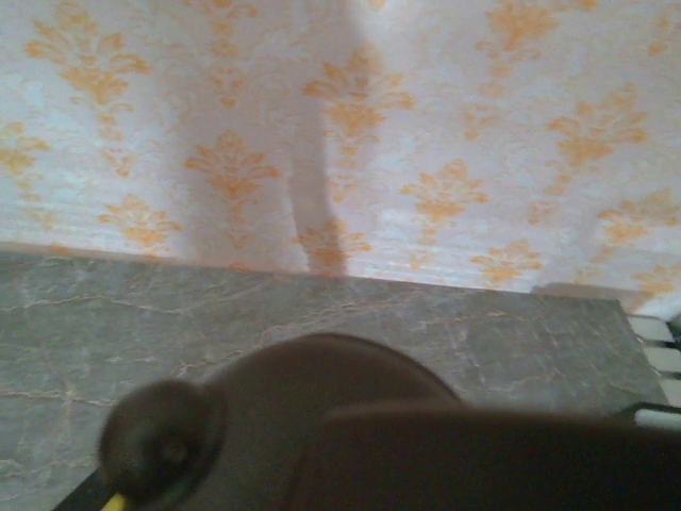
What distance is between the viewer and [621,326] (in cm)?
35.5

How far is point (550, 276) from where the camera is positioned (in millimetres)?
346

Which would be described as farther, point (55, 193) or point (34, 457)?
point (55, 193)

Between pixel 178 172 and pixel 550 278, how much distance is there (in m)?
0.302

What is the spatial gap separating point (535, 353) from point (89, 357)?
32.5 centimetres

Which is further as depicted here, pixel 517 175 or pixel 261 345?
pixel 261 345

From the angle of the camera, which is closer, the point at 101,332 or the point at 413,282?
the point at 101,332

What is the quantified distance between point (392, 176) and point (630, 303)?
27.2 centimetres

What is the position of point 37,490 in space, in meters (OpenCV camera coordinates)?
(-0.168, 0.130, 0.226)

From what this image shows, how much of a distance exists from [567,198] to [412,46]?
0.154m

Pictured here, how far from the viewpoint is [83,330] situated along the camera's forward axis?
286mm

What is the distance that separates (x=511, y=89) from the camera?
0.725ft

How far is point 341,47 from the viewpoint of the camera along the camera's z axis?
0.676 ft

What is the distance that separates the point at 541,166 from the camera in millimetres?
260

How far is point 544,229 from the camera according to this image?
303 millimetres

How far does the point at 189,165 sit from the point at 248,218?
0.056 m

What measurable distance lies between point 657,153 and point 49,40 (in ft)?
1.127

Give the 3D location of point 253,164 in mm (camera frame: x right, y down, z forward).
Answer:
(-58, -55, 263)

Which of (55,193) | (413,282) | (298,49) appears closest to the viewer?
(298,49)

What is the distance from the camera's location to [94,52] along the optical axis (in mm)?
210

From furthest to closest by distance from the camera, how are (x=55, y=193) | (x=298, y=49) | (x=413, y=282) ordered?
(x=413, y=282) → (x=55, y=193) → (x=298, y=49)

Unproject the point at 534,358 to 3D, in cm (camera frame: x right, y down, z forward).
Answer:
(14.8, 8.3, 32.3)

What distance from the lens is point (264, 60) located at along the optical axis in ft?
0.694
